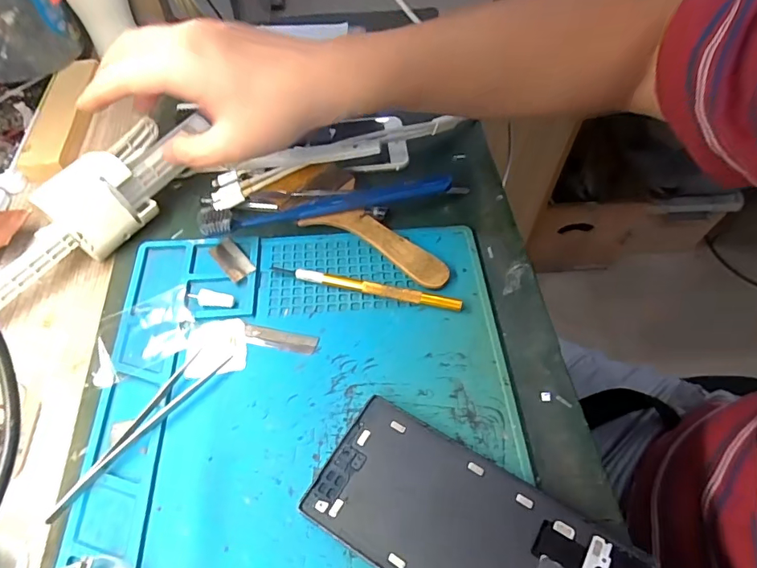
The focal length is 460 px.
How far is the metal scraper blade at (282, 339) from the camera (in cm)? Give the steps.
Edge pixels: (245, 333), (317, 348)
Real size across the view ~ 4.8 cm
Apparent size = sqrt((317 - 245)**2 + (348 - 333)**2) = 74 px
Depth = focal length * real size / apparent size = 460 * 4.8 / 74 = 29.8 cm
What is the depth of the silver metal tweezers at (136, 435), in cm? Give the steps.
Edge pixels: (46, 520), (231, 353)
Real size across the view ~ 14.5 cm
Apparent size = sqrt((231 - 46)**2 + (520 - 353)**2) = 249 px
Depth = focal length * real size / apparent size = 460 * 14.5 / 249 = 26.8 cm
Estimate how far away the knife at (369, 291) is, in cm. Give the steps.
Edge pixels: (273, 270), (463, 307)
Real size across the view ~ 13.3 cm
Apparent size = sqrt((463 - 273)**2 + (307 - 270)**2) = 194 px
Depth = focal length * real size / apparent size = 460 * 13.3 / 194 = 31.5 cm
